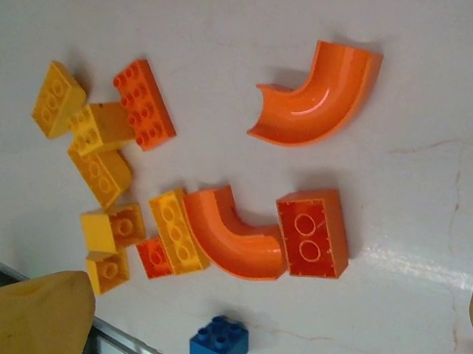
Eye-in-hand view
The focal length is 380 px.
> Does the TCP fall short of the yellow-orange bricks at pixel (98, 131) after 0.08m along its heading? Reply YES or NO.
YES.
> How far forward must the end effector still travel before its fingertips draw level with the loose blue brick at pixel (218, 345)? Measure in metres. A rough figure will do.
Around 0.11m.
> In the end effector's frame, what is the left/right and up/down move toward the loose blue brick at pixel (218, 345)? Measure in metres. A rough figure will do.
0.04m to the left, 0.17m down.
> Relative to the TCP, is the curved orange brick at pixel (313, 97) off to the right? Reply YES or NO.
YES.
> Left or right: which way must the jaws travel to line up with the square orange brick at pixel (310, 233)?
Right.
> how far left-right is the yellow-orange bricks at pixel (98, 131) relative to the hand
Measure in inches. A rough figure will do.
5in to the left.
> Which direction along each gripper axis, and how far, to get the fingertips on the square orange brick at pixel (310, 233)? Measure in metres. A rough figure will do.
0.02m to the right, 0.07m down, 0.11m forward.
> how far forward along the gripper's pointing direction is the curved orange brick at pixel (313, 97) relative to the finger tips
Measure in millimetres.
Around 138mm.
